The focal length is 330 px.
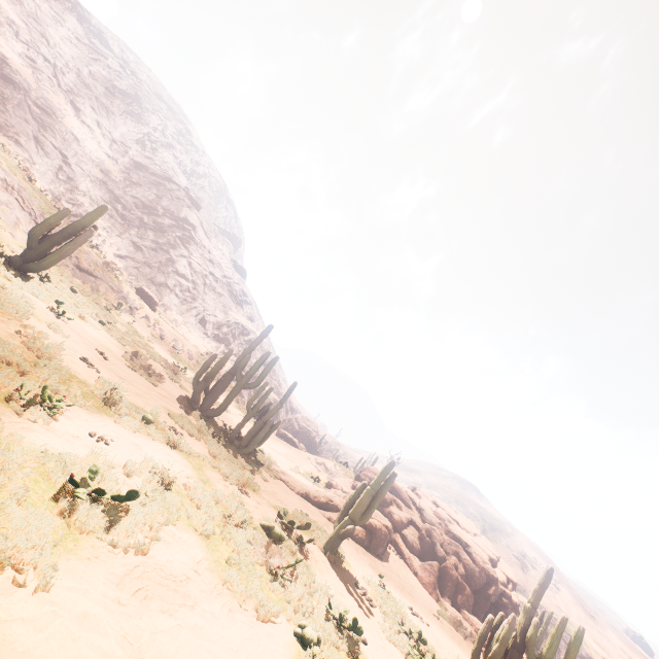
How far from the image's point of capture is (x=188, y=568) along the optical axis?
4691mm

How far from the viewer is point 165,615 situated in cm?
368

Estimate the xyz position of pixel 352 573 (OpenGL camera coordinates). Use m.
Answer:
(0.75, -7.85, -10.62)

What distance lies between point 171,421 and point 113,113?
70.9 meters

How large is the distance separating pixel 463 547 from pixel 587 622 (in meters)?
62.7

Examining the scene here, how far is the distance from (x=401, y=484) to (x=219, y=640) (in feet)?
248

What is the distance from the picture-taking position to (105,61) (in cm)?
6244

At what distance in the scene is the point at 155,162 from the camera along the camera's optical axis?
62500mm

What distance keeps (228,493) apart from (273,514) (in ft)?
6.97

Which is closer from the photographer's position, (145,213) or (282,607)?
(282,607)

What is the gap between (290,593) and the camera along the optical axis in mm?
6074

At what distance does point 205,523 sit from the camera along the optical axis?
6.15 m

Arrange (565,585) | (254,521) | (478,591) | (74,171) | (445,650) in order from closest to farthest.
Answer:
(254,521)
(445,650)
(478,591)
(74,171)
(565,585)

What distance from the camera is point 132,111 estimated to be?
62312mm

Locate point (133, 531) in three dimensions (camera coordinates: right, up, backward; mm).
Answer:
(-2572, -2653, -4320)

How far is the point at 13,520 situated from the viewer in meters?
3.17

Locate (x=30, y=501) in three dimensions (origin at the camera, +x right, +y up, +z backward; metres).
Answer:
(-3.34, -1.93, -3.68)

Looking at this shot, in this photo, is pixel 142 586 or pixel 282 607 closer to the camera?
pixel 142 586

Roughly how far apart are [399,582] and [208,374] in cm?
1261

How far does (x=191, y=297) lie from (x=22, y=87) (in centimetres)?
2839

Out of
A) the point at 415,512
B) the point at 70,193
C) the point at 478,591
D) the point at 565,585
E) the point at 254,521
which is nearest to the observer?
the point at 254,521

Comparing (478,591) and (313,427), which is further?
(313,427)

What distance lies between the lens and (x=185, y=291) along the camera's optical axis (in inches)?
1758
